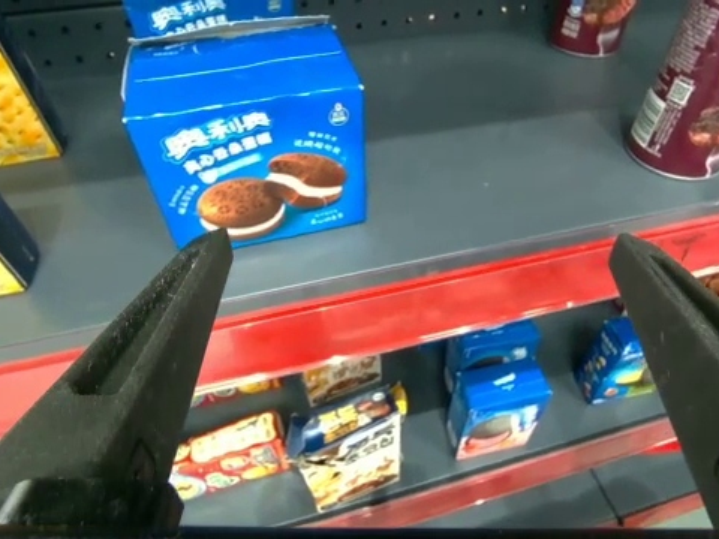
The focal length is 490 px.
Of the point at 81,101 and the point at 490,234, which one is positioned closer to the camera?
the point at 490,234

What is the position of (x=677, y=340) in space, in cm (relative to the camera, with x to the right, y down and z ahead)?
(6.3, 1.4, 9.4)

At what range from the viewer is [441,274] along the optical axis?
27.6 cm

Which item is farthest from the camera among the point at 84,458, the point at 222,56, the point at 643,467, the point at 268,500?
the point at 643,467

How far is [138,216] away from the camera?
0.312 m

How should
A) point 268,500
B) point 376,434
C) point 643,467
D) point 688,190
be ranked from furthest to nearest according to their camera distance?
point 643,467 → point 268,500 → point 376,434 → point 688,190

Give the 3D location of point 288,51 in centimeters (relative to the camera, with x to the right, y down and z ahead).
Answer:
(-3.6, -11.2, 25.4)

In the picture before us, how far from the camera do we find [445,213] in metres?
0.302

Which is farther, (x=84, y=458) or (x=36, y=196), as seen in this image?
(x=36, y=196)

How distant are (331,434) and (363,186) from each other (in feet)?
0.943

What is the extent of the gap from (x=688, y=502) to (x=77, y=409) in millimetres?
1186

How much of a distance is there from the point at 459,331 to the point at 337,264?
0.275 feet

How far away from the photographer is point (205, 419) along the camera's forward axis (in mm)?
622

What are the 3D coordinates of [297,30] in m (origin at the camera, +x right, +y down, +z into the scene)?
(-0.033, -0.130, 0.268)

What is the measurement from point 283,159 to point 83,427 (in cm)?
19.7

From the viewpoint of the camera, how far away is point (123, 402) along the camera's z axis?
7.7cm

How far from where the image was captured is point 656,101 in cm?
30.7

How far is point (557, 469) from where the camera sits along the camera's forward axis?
0.625m

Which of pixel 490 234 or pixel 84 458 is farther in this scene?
pixel 490 234

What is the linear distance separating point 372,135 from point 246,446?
0.373 m

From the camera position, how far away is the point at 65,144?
366 mm

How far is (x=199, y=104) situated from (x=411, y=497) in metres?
0.517

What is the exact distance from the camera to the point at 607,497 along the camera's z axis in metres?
0.915
